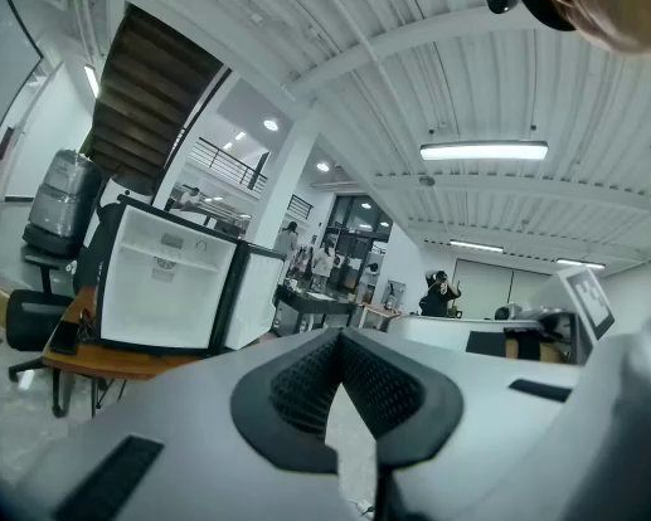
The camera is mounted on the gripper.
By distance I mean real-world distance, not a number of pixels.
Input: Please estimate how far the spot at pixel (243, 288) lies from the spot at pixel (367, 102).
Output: About 199 centimeters
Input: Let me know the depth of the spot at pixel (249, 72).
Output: About 119 centimeters
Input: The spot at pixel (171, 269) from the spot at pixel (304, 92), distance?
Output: About 185 centimeters
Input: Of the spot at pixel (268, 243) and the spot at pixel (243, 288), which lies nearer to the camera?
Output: The spot at pixel (243, 288)
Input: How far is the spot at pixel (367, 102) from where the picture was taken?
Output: About 149 centimeters
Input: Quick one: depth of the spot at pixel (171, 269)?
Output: About 67 centimeters
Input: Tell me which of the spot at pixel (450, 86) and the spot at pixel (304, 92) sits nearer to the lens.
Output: The spot at pixel (450, 86)
